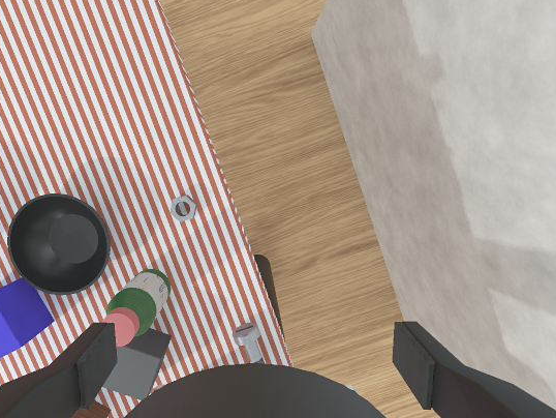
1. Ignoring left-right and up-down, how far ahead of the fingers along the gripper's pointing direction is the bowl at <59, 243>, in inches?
10.8in
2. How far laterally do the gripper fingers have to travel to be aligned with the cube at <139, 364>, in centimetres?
left by 11.5cm
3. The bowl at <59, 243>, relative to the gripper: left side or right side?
left
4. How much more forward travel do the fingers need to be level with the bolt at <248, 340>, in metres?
0.243m
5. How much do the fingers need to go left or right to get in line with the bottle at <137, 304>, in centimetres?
left by 10.3cm
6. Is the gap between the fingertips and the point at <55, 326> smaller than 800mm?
yes
